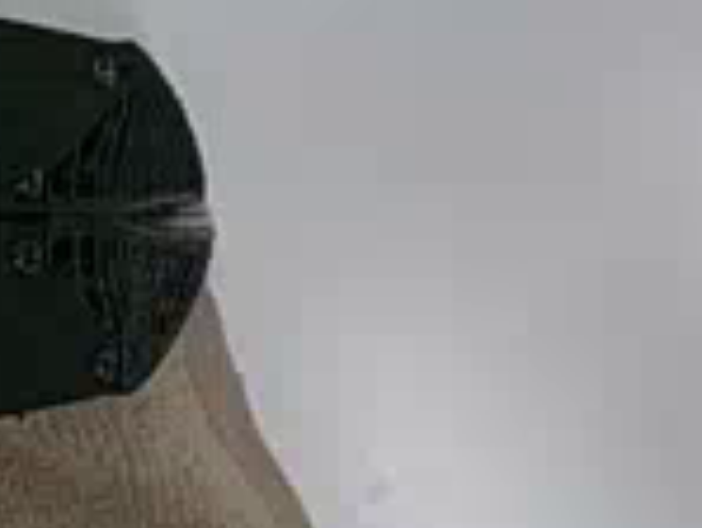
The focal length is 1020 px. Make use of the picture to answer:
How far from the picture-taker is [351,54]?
10.48 inches

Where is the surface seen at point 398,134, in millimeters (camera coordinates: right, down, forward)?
(13, -35, 276)

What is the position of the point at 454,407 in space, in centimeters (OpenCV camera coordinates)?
(3.0, 4.0, 28.8)

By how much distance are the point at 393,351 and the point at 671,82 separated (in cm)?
16.2

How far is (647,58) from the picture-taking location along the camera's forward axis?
0.349 meters

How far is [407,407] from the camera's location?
0.277 meters

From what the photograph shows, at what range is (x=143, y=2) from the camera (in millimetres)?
230

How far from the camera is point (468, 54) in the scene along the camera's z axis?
0.293 m

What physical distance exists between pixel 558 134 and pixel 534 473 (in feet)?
0.348

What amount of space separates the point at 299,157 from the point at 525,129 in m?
0.084

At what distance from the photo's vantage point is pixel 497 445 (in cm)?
29.9

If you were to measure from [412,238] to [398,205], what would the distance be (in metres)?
0.010

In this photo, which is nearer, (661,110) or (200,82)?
(200,82)

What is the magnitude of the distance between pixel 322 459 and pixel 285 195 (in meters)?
0.065

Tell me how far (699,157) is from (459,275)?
136 mm

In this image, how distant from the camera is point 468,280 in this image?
29.3 centimetres

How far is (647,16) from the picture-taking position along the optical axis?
349 millimetres

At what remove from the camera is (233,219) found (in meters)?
0.243

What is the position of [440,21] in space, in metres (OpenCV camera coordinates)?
(0.026, -0.069, 0.286)
